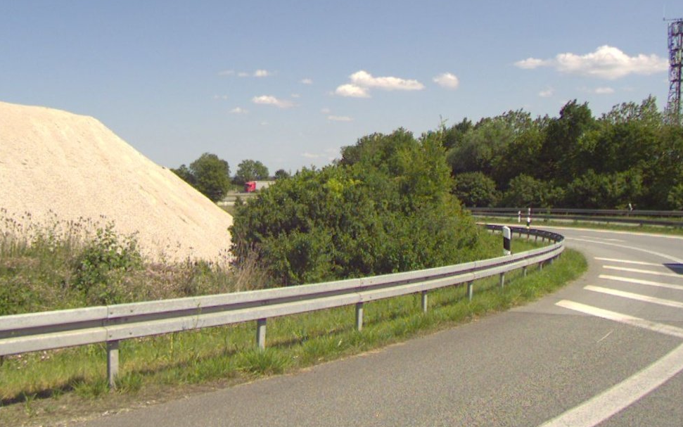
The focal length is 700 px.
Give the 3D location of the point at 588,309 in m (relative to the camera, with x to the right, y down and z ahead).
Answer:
(3.89, 1.50, 12.10)

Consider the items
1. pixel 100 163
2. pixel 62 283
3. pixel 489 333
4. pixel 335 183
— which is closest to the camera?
pixel 489 333

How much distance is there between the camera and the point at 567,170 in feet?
274

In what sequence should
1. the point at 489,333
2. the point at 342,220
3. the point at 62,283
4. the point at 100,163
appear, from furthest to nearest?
the point at 100,163, the point at 342,220, the point at 62,283, the point at 489,333

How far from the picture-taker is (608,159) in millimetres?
79439

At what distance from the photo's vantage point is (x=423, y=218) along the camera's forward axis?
64.3 ft

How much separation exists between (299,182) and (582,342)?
19.0 metres

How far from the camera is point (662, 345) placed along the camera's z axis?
887 cm

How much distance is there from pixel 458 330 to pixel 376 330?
117cm

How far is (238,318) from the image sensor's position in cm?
722

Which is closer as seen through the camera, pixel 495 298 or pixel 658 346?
pixel 658 346

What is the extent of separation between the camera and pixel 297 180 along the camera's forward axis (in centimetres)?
2977

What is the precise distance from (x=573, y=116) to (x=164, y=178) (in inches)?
2344

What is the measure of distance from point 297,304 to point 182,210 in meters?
29.4

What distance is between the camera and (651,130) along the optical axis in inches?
2889

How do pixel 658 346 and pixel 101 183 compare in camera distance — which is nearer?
pixel 658 346

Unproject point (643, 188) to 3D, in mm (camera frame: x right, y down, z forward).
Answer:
(27106, -2225, 69429)

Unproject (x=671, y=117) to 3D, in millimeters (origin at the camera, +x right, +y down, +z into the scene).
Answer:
(34483, -9878, 81458)

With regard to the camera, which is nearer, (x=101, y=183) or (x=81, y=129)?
(x=101, y=183)

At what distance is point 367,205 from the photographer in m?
22.3

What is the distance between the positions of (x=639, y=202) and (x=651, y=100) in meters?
17.0

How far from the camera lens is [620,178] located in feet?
235

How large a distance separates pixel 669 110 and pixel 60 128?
6953cm
